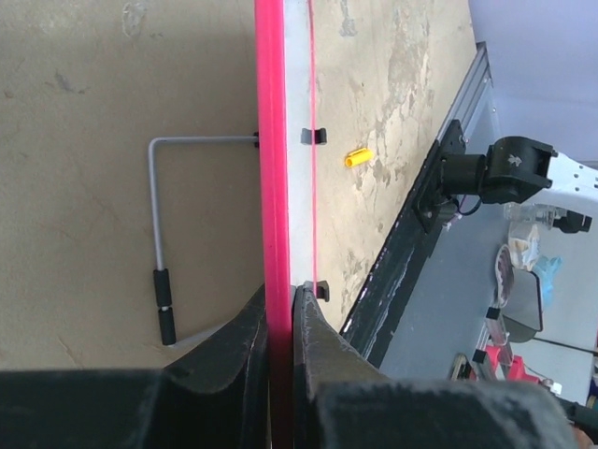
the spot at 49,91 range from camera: 226 millimetres
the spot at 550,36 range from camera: 678 millimetres
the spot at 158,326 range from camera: 291 millimetres
